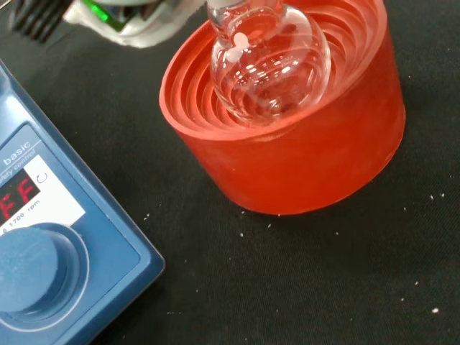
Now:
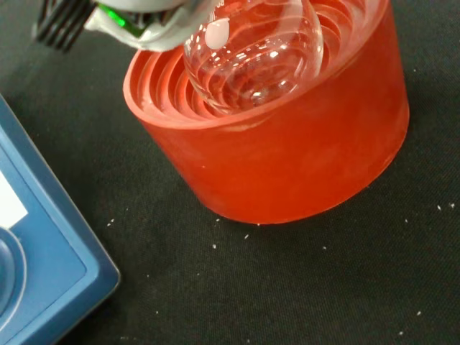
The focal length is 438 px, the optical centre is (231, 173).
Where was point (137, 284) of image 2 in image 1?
[177, 268]
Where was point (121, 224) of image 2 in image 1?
[156, 218]
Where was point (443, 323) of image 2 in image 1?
[436, 290]
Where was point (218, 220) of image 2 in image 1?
[243, 212]
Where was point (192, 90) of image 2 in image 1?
[216, 99]
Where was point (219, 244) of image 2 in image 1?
[246, 232]
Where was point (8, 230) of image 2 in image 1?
[70, 227]
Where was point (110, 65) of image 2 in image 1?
[128, 70]
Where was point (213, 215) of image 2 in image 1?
[238, 208]
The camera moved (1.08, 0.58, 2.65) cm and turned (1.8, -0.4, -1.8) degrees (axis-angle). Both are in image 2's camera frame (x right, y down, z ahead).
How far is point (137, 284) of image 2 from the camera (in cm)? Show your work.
Match in image 1: (177, 268)
Lens distortion: small
Without the rotation = (177, 268) rotated by (-1.8, 0.4, 1.8) degrees = (177, 281)
Disparity in x = 177 - 137 = 40 px
Pixels from centre = 177 - 231 = -54 px
Depth = (focal length * move right - pixels from centre * move ahead) / disparity = (438 * 1.08 - (-54) * 2.65) / 40 = (473.04 - (-143.1)) / 40 = 616.14 / 40 = 15.4 cm
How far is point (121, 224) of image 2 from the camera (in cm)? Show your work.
Match in image 1: (156, 218)
Lens distortion: small
Without the rotation = (156, 218) rotated by (-1.8, 0.4, 1.8) degrees = (157, 230)
Disparity in x = 157 - 121 = 36 px
Pixels from centre = 157 - 231 = -74 px
Depth = (focal length * move right - pixels from centre * move ahead) / disparity = (438 * 1.08 - (-74) * 2.65) / 36 = (473.04 - (-196.1)) / 36 = 669.14 / 36 = 18.6 cm
